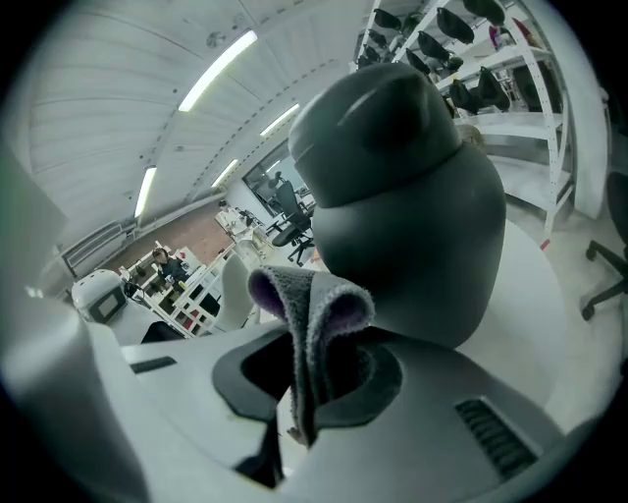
Camera distance of the surface at (195, 249)?
=> Approx. 12 feet
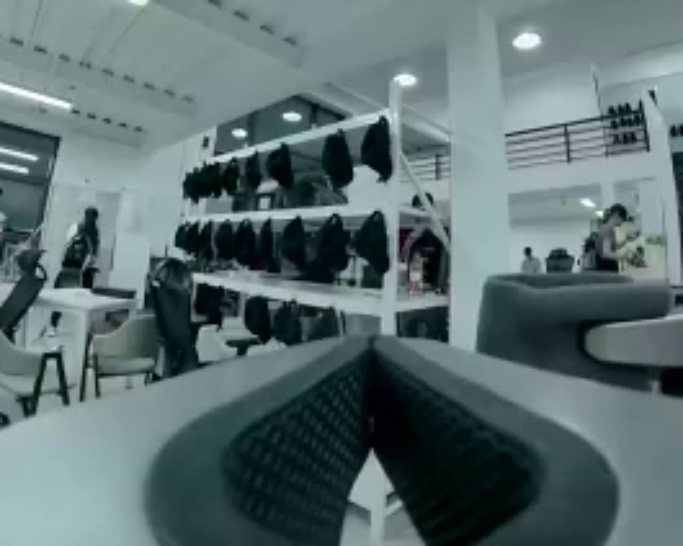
Camera distance of the surface at (101, 346)?
=> Approx. 7 feet
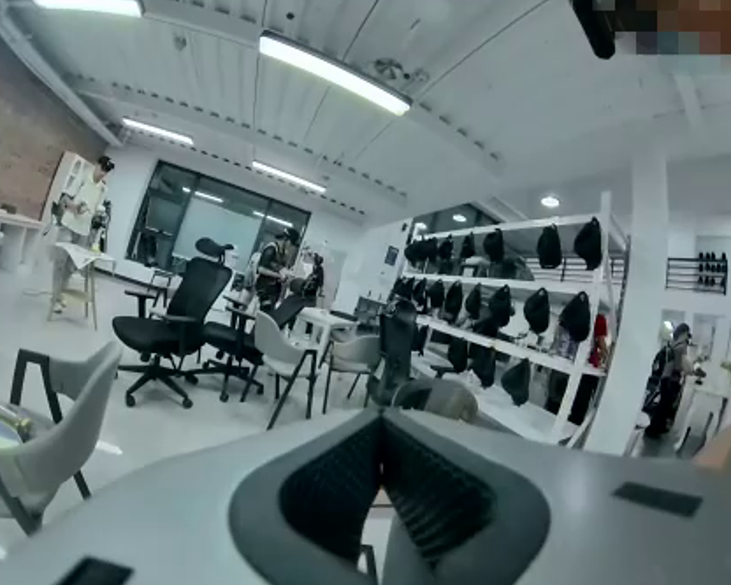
Camera distance of the surface at (484, 257)?
=> Approx. 7 feet
